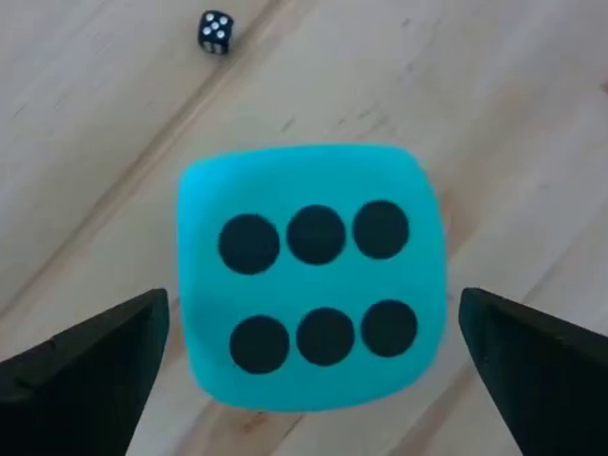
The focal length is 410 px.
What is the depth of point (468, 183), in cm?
20.1
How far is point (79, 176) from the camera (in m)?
0.19
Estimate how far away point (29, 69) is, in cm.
18.2
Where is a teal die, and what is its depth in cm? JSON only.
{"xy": [309, 294], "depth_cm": 11.6}
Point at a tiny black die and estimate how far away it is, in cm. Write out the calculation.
Location: (213, 29)
Endpoints: (197, 30), (231, 34)
Span in pixels = √((231 - 197)² + (34 - 30)²) = 34 px
Real span ≈ 1.5 cm
Distance = focal length × real span / span in pixels = 410 × 1.5 / 34 = 18.1 cm
